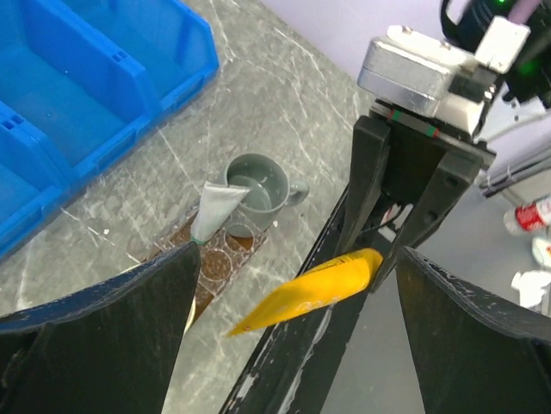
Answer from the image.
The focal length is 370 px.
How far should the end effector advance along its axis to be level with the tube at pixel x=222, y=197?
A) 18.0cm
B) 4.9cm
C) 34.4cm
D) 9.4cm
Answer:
A)
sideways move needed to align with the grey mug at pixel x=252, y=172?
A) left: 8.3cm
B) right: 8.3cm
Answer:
A)
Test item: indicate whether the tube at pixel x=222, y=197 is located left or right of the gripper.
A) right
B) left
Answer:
B)
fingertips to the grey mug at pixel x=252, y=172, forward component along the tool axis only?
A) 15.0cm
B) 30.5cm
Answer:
B)
